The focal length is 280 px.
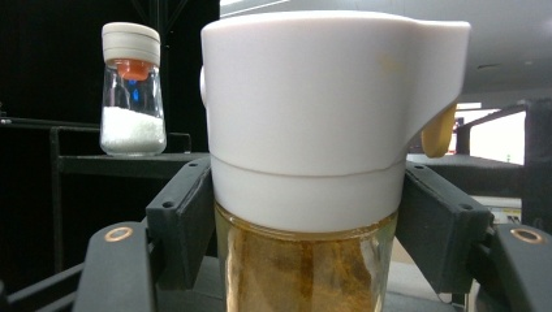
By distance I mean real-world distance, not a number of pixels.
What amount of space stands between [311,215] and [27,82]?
4.434ft

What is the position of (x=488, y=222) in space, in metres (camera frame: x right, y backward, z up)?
(0.050, -0.066, -0.016)

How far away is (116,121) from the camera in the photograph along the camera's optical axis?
0.277 m

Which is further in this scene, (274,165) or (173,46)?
(173,46)

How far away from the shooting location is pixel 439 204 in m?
0.071

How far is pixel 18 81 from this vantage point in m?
0.999

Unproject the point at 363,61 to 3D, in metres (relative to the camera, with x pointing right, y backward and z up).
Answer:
(0.017, -0.055, 0.018)

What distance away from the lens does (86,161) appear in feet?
0.872

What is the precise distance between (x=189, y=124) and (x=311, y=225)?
1.621m

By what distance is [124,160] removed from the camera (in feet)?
0.782

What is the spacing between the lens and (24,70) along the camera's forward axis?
101.1 cm

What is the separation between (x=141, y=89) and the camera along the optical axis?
0.292 metres

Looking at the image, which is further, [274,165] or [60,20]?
[60,20]

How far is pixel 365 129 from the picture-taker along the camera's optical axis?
60 millimetres

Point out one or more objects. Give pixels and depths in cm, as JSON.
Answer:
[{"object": "white-powder jar", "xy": [132, 91], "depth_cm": 28.7}]

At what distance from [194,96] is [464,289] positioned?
1.630 meters

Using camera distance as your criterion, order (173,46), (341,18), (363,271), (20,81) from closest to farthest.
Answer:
(341,18), (363,271), (20,81), (173,46)

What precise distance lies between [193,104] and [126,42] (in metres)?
1.346
